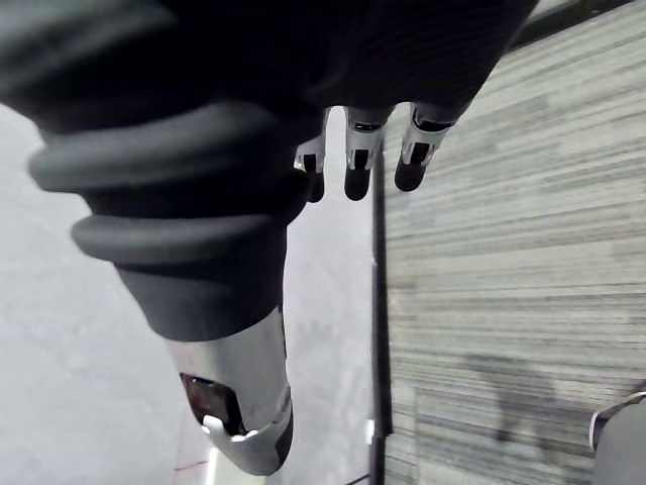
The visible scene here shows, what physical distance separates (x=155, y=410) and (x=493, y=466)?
564 millimetres

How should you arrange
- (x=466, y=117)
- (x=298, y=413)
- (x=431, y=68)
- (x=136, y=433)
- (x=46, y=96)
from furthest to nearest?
(x=466, y=117) > (x=298, y=413) > (x=136, y=433) > (x=431, y=68) > (x=46, y=96)

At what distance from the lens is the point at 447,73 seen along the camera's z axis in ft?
0.223

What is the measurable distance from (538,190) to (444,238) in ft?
0.650

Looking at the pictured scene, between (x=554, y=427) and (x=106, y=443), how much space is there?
0.636m

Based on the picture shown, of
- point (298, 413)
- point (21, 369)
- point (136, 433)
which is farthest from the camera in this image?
point (298, 413)

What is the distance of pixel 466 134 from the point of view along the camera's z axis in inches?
29.53

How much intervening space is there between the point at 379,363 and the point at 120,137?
0.753 metres

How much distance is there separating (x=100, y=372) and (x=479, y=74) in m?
0.378

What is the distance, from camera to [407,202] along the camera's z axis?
797 mm

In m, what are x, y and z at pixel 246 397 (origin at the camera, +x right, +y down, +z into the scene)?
(-0.015, 0.031, 0.065)

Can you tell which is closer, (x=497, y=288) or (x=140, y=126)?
(x=140, y=126)

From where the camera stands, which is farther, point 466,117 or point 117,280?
point 466,117

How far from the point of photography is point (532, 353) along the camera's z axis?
538 mm

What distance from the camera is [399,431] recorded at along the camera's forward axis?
65.4cm

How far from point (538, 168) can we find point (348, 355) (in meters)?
0.548

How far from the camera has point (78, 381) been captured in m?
0.287

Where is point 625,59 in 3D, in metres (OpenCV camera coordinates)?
(0.600, -0.376, 0.570)

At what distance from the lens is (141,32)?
39 millimetres

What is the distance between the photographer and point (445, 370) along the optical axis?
0.630m

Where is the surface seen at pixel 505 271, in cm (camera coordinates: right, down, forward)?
(37.1, 3.5, 59.7)

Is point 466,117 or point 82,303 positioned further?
point 466,117

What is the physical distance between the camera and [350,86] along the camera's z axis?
0.068 m
